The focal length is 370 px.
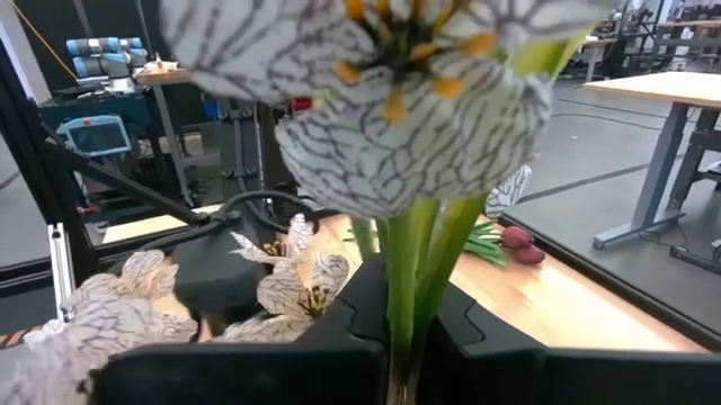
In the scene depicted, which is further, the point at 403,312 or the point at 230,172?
the point at 230,172

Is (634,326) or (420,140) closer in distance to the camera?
(420,140)

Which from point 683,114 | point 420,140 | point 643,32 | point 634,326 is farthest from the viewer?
point 643,32

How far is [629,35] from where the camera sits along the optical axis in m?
5.296

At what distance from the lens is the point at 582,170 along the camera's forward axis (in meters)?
3.064

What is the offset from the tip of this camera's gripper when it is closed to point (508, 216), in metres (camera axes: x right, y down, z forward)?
(0.274, 0.006, 0.597)

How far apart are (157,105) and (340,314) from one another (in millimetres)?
2781

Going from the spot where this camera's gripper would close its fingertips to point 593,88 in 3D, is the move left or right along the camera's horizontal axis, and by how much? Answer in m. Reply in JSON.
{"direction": "right", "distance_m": 1.208}

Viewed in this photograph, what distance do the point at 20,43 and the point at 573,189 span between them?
519.9cm

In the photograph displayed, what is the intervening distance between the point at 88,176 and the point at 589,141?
4237 millimetres

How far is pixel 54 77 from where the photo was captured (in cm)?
360.2

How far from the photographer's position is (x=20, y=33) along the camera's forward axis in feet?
11.398

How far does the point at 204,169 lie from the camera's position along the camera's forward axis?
3.329 meters

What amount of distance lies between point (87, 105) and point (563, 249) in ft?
8.593

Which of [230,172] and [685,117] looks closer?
[230,172]

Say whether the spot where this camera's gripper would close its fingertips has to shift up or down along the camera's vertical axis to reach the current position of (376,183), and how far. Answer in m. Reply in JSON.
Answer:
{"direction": "up", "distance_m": 0.022}

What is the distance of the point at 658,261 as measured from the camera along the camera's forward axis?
6.328ft

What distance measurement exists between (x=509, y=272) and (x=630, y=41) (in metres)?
6.549

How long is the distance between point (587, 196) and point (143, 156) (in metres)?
3.263

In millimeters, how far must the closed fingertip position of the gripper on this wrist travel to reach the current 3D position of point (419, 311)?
35

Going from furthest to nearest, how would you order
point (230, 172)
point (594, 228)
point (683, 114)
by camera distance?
point (594, 228) > point (683, 114) > point (230, 172)

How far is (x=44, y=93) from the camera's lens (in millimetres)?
3730

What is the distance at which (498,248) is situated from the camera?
60.8 cm

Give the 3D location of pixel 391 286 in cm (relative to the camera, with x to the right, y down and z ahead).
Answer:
(0.6, 1.6, 7.1)

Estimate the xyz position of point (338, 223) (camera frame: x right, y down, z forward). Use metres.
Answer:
(-0.049, 0.039, 0.748)

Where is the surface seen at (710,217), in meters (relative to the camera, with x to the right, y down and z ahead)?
(2.206, 0.085, 2.280)

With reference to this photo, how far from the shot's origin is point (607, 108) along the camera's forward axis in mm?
4746
